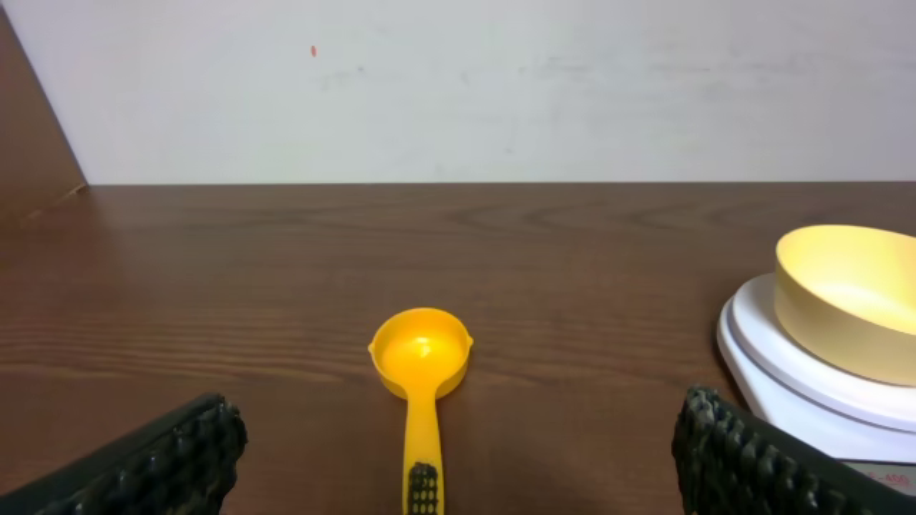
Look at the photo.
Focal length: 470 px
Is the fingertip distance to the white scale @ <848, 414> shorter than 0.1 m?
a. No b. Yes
a
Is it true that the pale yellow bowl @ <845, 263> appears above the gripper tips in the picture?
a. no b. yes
b
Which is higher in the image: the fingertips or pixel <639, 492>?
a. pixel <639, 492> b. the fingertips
b
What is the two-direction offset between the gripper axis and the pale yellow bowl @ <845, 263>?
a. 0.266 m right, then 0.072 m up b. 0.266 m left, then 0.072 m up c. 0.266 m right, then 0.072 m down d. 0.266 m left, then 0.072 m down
c
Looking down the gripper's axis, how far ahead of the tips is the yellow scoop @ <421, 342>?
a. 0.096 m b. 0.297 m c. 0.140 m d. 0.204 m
d
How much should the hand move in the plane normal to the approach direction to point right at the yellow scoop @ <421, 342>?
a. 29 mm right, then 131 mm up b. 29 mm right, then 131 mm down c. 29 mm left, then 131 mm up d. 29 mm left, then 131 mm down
d
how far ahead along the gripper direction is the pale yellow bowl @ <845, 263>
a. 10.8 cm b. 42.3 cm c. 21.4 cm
c
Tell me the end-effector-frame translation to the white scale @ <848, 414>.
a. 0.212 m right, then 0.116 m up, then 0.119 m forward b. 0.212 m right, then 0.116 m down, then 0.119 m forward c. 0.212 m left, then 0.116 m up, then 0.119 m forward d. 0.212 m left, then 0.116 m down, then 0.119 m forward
b
